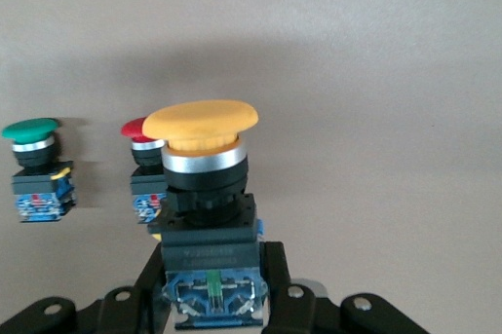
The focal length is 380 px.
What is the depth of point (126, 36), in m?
0.287
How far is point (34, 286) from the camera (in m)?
0.349
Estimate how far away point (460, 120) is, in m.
0.280
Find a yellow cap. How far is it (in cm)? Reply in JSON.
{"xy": [204, 127], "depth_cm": 12.3}
